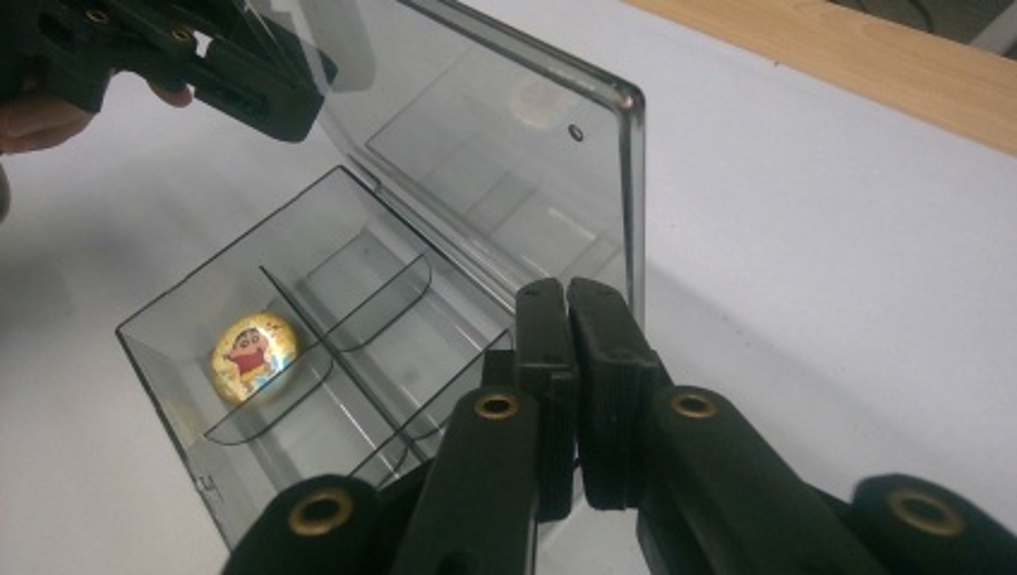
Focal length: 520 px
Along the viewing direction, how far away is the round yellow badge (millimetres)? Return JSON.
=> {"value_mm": 244}
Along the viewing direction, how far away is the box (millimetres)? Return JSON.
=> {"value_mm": 282}
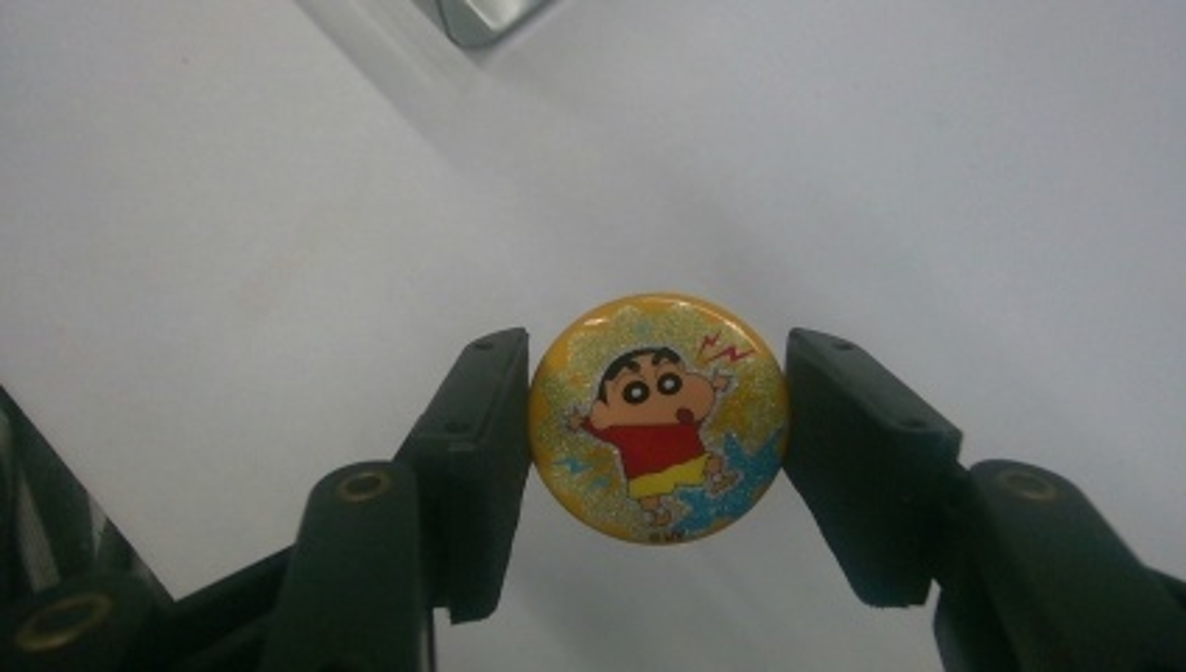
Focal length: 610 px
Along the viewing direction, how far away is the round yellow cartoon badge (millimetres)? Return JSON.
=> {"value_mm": 83}
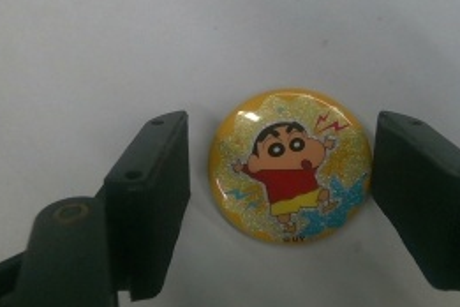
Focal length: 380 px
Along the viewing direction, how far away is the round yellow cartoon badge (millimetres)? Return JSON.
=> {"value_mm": 100}
